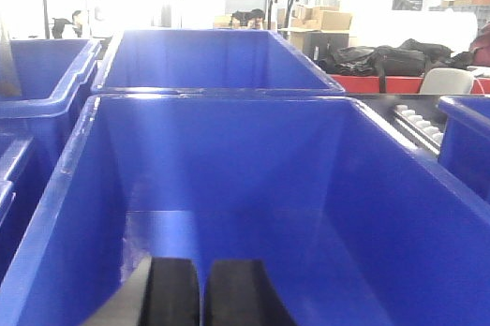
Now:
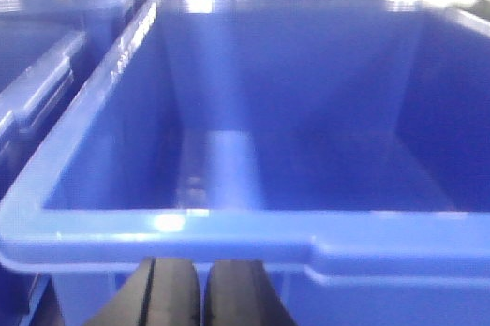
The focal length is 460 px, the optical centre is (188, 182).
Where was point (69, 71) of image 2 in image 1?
[13, 194]
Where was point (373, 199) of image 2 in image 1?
[305, 286]
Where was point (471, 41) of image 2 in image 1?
[386, 145]
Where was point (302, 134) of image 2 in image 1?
[241, 211]
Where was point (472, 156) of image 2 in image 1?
[390, 251]
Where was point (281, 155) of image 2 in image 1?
[222, 236]
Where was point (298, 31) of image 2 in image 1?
[234, 121]
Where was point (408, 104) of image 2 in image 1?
[335, 186]
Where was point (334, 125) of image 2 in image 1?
[270, 203]
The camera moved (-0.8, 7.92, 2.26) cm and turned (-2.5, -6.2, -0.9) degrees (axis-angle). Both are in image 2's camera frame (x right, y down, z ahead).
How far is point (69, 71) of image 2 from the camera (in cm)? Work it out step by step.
Match in image 1: (13, 194)
Lens distortion: small
Without the rotation = (13, 194) rotated by (2.5, 6.2, 0.9) degrees = (68, 172)
Parallax in y = 172 - 71 = 101 px
Pixels from centre = 172 - 182 = -10 px
Depth = (focal length × move down - pixels from centre × move ahead) / parallax = (460 × 7.92 - (-10) × 2.26) / 101 = (3643.2 - (-22.6)) / 101 = 3665.8 / 101 = 36.3 cm
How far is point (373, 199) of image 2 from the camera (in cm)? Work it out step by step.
Match in image 1: (305, 286)
Lens distortion: small
Without the rotation = (305, 286) rotated by (2.5, 6.2, 0.9) degrees = (357, 270)
Parallax in y = 270 - 199 = 71 px
Pixels from centre = 270 - 182 = 88 px
Depth = (focal length × move down - pixels from centre × move ahead) / parallax = (460 × 7.92 - 88 × 2.26) / 71 = (3643.2 - 198.88) / 71 = 3444.32 / 71 = 48.5 cm
